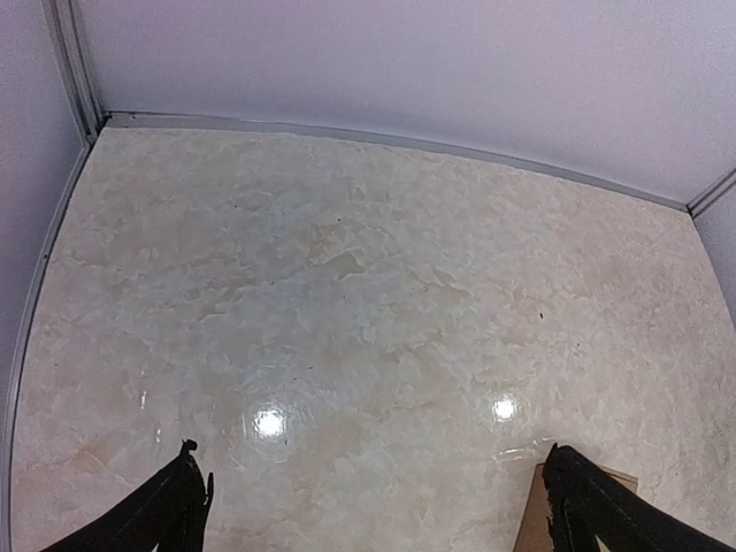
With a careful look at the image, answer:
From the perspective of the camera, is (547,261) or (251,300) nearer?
(251,300)

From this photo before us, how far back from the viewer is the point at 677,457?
1.351ft

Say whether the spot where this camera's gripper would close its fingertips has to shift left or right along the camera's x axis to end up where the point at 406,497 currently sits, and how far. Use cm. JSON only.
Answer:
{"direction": "right", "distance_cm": 3.2}

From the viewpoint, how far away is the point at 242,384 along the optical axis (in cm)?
34.6

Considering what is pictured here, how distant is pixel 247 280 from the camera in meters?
0.394

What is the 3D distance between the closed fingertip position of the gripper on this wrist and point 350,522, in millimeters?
271

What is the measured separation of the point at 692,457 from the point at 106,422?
2.392ft

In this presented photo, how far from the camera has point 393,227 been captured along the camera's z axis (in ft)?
1.539

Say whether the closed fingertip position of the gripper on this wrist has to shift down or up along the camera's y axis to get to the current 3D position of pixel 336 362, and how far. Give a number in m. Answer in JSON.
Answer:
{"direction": "down", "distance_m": 0.031}

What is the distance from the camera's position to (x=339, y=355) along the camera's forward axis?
15.01 inches

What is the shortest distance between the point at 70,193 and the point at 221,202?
20.4 cm

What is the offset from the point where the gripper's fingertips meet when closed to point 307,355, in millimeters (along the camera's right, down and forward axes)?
(-59, 24, 280)

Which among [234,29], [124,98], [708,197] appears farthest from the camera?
[708,197]

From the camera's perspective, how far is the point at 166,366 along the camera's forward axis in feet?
1.098

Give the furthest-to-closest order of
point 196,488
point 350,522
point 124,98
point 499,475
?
point 124,98 → point 499,475 → point 350,522 → point 196,488

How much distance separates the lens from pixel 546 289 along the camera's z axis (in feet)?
1.587

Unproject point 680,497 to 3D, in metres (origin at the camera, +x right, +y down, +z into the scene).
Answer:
(0.427, 0.303, 0.383)

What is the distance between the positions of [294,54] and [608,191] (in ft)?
1.860

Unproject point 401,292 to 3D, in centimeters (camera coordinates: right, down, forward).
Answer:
(3.4, 1.7, 43.0)

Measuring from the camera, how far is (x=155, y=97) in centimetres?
45.6

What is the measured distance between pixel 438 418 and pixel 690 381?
44.7cm

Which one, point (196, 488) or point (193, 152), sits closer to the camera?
point (196, 488)

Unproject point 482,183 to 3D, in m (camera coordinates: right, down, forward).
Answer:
(0.158, -0.131, 0.546)

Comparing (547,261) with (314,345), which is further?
(547,261)

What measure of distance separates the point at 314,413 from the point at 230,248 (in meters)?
0.188

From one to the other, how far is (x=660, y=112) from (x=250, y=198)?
0.639 m

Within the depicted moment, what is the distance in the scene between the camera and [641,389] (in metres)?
0.448
